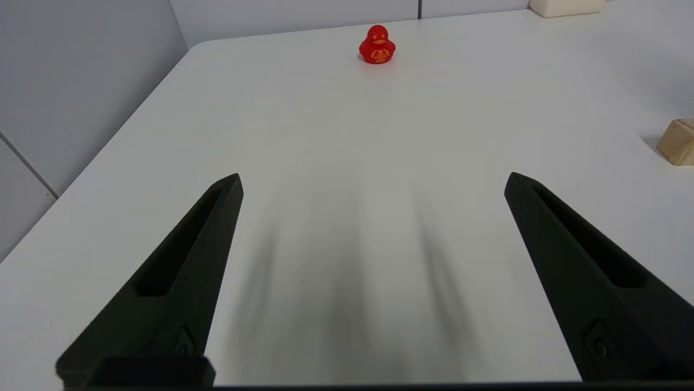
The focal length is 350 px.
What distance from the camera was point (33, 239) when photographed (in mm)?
261

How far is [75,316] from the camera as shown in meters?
0.207

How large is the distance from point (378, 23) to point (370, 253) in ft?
1.581

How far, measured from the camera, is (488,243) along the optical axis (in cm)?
22.0

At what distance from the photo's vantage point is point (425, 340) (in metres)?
0.178

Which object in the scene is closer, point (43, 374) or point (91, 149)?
point (43, 374)

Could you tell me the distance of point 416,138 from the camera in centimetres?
31.4

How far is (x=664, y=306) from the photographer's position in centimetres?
7.0

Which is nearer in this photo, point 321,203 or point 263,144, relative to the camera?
point 321,203

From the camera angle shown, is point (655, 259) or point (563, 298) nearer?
point (563, 298)

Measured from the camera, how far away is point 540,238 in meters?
0.101

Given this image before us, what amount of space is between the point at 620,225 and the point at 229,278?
25.0cm

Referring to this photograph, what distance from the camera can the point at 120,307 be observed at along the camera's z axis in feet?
0.230

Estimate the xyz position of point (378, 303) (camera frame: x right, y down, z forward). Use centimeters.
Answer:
(1.4, 5.8, 19.6)

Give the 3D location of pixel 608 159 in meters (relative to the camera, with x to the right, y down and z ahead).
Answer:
(0.199, -0.032, 0.270)

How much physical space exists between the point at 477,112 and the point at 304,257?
8.87 inches

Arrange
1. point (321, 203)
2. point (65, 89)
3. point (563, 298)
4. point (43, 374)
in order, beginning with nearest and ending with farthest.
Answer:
point (563, 298) → point (43, 374) → point (321, 203) → point (65, 89)

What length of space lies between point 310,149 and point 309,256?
123 mm

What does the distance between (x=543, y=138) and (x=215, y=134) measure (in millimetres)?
307

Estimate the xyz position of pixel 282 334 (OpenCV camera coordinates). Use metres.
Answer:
(-0.037, 0.072, 0.187)

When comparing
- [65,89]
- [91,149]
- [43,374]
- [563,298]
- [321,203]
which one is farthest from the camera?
[91,149]

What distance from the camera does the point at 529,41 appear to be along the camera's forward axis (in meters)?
0.460

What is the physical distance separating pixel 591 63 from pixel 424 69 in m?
0.189
